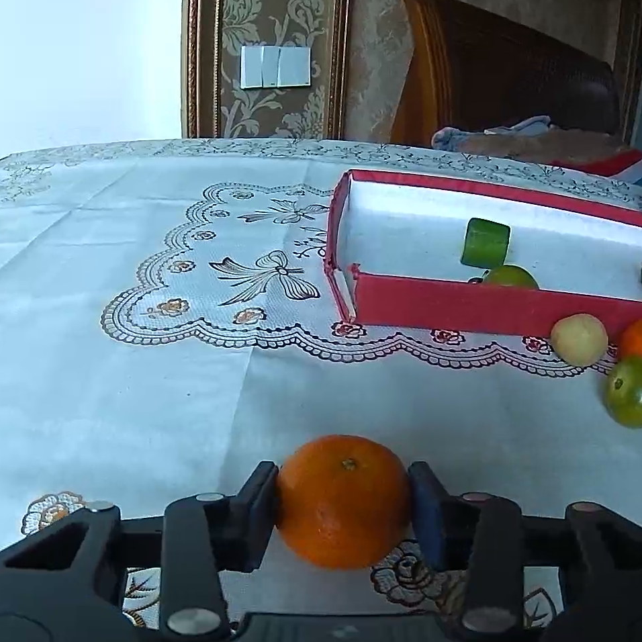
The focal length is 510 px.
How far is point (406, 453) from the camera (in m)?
0.194
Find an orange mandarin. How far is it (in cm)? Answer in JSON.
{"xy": [342, 511], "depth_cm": 12.6}
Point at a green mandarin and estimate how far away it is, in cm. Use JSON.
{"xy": [637, 391], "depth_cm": 20.4}
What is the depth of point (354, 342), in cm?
25.6
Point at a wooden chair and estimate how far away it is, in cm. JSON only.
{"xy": [483, 68], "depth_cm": 130.1}
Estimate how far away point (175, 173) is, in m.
0.493
